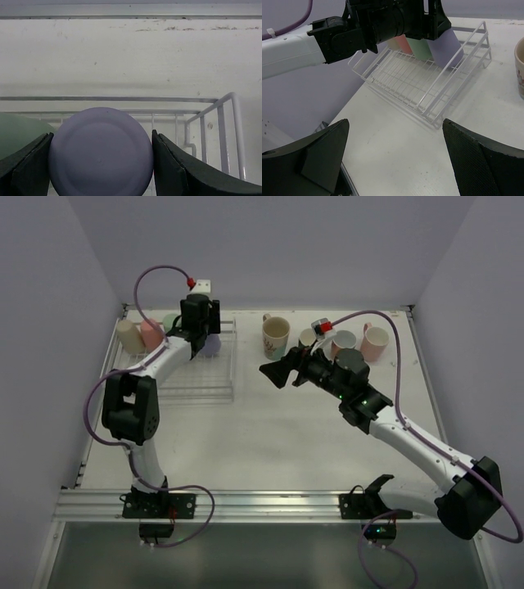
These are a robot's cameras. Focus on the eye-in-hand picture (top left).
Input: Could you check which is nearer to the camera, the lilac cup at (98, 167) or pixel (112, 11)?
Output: lilac cup at (98, 167)
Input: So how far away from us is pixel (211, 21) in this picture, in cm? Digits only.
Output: 34.7
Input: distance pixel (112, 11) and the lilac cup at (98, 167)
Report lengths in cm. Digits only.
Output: 30.2
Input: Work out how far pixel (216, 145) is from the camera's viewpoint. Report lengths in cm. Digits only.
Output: 29.5
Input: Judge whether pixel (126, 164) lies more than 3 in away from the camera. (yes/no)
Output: Yes
